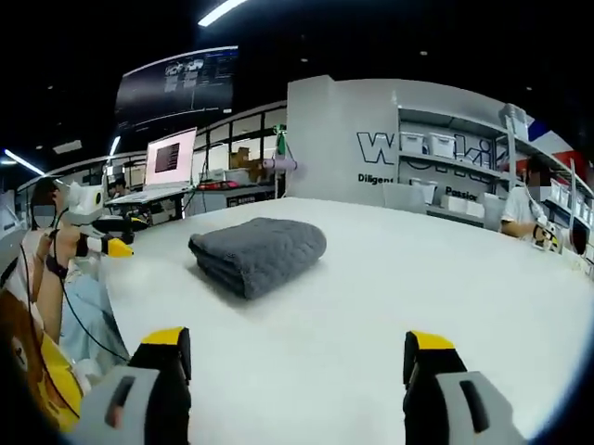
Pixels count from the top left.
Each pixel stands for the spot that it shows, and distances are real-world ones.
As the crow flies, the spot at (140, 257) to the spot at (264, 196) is ninety-six inches.
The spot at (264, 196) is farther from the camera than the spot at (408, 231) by eighty-three inches.
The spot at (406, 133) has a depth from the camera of sixty-four inches.
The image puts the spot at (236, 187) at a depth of ninety-three inches.
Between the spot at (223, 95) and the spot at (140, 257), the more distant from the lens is the spot at (223, 95).
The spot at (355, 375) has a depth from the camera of five inches.
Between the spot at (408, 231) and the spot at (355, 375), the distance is twenty-two inches.
